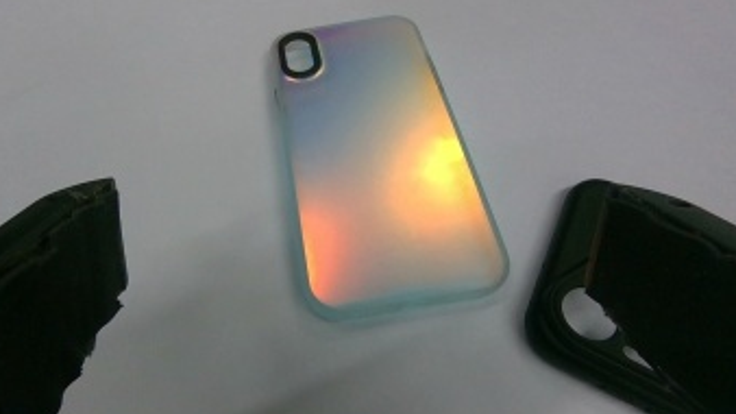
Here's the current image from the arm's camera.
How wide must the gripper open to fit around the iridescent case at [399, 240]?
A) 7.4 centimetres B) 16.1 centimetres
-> A) 7.4 centimetres
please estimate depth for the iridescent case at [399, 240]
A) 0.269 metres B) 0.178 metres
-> B) 0.178 metres
